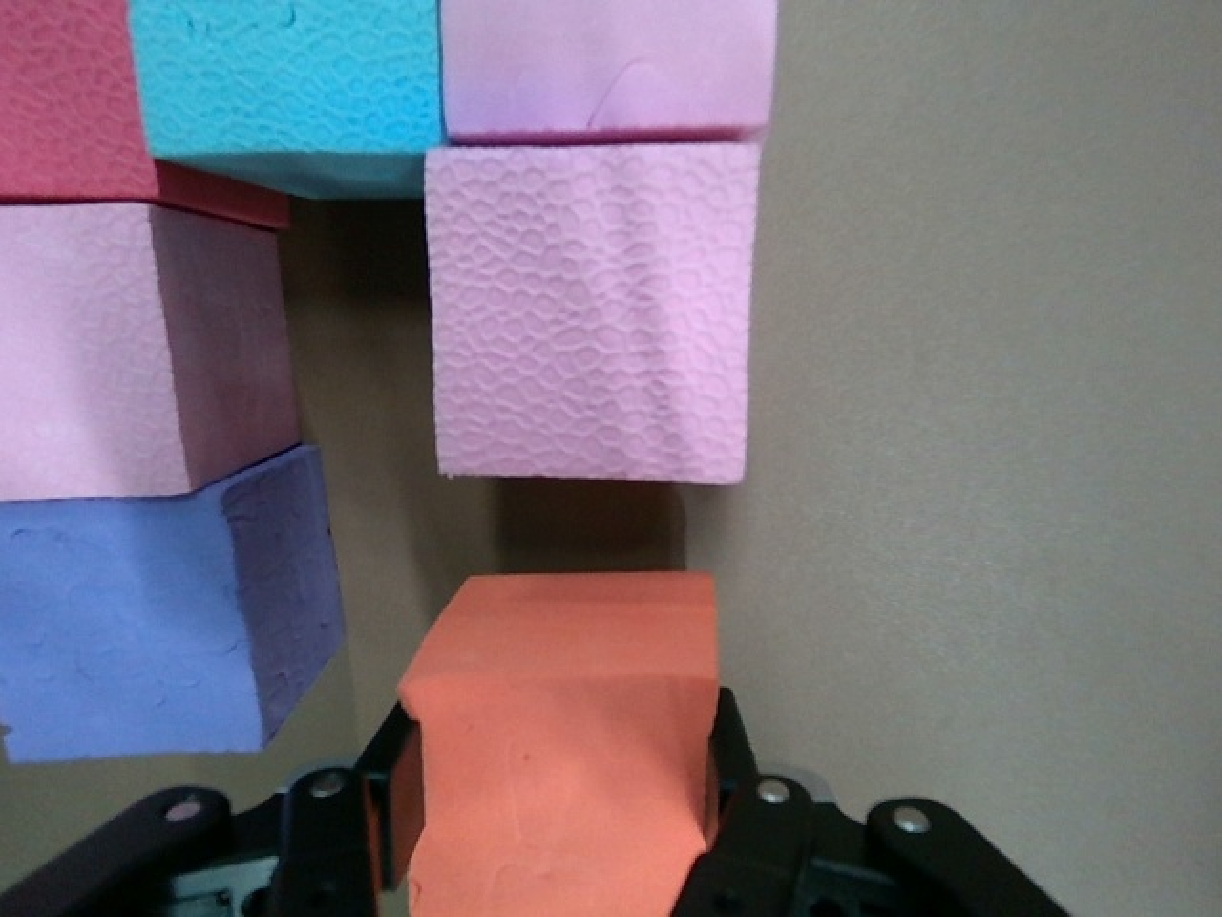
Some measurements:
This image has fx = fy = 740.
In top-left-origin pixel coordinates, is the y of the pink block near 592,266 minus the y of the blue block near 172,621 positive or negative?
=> Negative
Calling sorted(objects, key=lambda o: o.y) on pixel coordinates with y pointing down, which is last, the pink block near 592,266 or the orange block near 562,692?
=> The orange block
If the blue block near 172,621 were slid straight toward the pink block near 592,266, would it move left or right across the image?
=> Right
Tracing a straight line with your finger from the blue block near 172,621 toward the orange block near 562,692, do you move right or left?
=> Right
